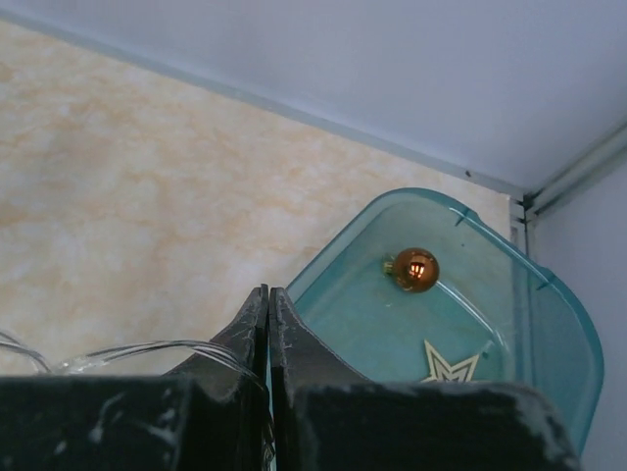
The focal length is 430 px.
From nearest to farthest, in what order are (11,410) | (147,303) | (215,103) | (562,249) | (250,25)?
(11,410), (147,303), (250,25), (215,103), (562,249)

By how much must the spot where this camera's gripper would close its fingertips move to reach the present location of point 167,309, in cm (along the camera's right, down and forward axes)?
(-12.2, 4.8, 23.9)

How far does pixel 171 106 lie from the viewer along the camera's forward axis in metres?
0.503

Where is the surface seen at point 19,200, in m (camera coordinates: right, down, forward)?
(-0.293, -0.035, 0.397)

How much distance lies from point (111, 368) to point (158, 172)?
0.212 meters

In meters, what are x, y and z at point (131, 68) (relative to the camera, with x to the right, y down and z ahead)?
(-0.229, -0.210, 0.516)

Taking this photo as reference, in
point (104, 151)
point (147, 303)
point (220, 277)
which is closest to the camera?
point (147, 303)

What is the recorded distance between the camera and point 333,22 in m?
0.470

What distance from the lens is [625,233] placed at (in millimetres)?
480

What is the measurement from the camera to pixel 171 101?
508mm

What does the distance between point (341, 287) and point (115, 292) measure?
224 millimetres

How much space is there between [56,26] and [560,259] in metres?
0.713

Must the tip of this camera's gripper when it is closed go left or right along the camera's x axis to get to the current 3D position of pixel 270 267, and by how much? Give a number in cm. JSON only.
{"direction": "left", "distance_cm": 2.9}

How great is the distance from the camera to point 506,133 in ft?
1.807

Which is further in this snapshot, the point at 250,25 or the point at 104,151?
the point at 250,25

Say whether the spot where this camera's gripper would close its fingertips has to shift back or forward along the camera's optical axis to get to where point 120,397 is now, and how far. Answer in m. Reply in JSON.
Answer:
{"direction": "back", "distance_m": 0.116}

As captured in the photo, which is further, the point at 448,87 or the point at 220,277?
the point at 448,87

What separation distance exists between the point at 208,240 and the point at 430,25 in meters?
0.324

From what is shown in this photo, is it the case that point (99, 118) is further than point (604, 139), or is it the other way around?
point (604, 139)

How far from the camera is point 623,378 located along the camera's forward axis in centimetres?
42.4

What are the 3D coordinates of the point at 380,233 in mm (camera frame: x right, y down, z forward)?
(70, -2, 455)

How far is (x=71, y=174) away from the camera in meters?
0.425

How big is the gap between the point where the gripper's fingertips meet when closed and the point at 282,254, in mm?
301

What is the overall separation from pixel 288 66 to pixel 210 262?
0.882 feet

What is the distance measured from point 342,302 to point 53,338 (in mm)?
271

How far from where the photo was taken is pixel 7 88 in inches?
17.84

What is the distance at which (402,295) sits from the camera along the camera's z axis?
462 mm
